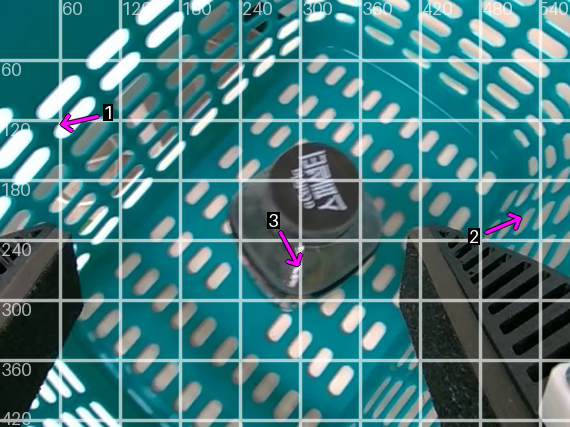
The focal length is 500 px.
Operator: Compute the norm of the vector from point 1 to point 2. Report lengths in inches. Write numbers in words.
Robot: Eleven inches
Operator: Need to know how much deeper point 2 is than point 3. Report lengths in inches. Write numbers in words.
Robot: Four inches
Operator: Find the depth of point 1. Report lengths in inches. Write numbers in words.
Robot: Ten inches
